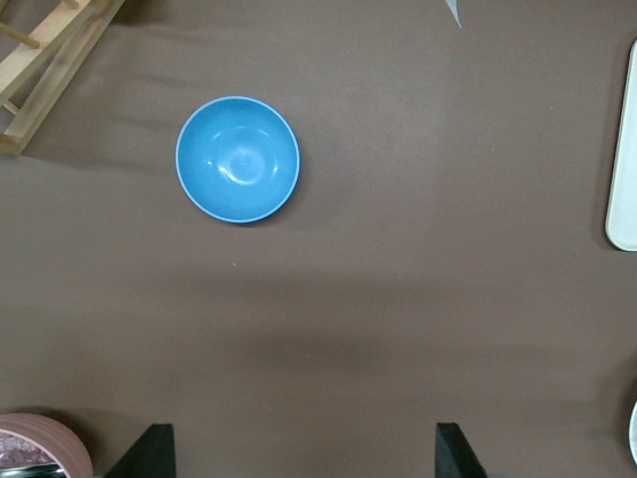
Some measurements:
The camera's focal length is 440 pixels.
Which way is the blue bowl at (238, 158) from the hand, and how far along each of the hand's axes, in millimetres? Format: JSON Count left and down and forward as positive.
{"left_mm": 104, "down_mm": -156, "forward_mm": 369}
